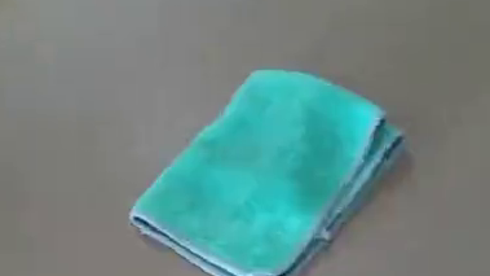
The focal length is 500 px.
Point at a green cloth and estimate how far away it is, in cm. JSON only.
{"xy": [252, 198], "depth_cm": 30.4}
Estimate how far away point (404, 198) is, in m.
0.291
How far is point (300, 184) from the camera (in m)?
0.299
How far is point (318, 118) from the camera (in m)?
0.316
